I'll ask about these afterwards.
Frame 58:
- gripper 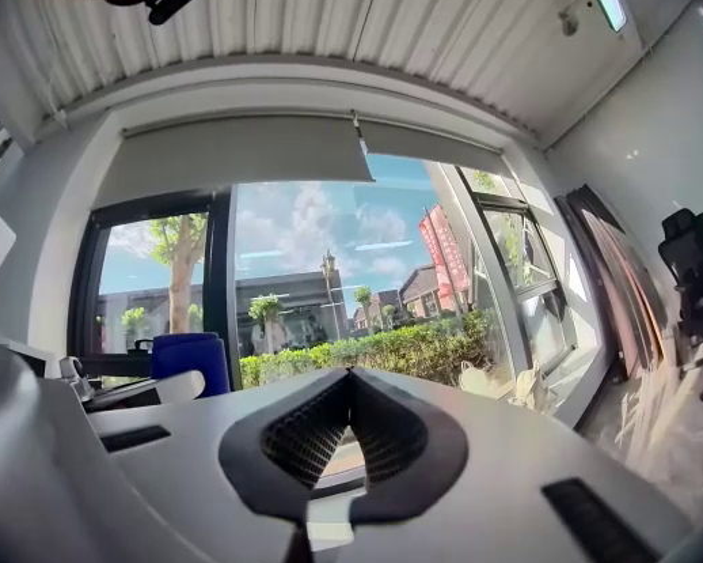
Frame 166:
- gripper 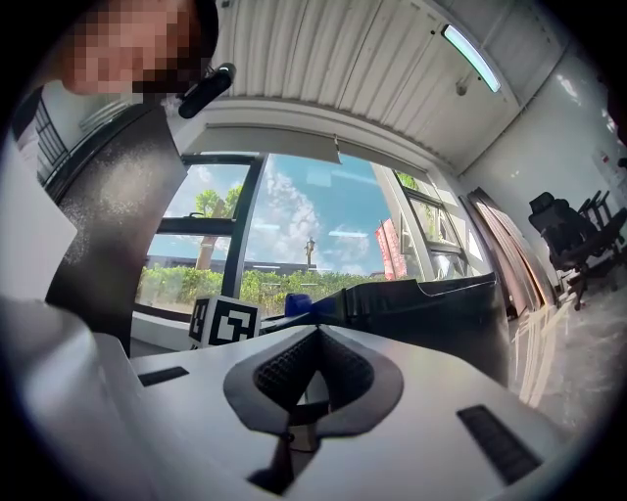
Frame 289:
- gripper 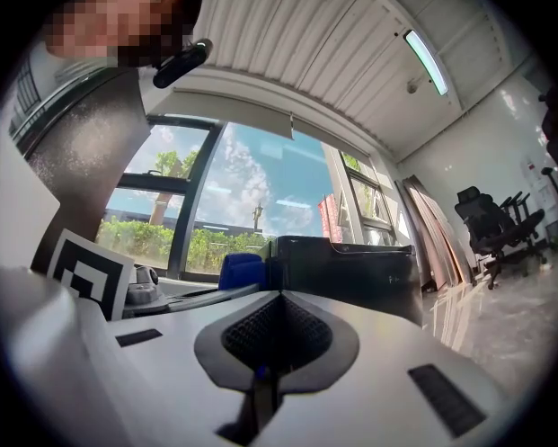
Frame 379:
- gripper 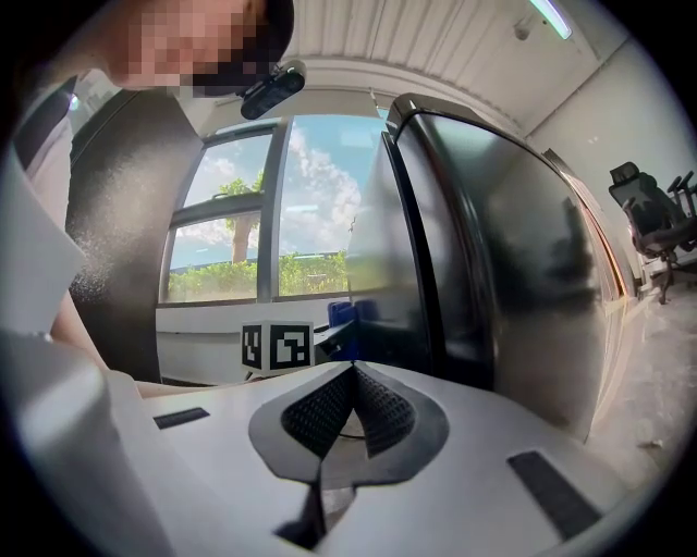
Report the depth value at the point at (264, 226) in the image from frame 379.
approx. 81.7 centimetres
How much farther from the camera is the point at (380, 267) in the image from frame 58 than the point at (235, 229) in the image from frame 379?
30.8 centimetres
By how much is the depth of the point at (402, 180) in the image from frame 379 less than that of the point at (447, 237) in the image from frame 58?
129.9 centimetres
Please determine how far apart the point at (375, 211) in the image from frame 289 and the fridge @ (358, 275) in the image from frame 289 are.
approx. 244.8 centimetres
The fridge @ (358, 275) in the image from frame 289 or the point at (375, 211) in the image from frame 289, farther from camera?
the point at (375, 211) in the image from frame 289
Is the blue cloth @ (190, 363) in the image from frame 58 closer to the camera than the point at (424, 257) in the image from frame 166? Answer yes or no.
yes
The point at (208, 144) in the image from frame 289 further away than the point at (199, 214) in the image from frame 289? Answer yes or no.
yes
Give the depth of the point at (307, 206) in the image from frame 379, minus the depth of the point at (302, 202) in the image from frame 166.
-32.0 centimetres
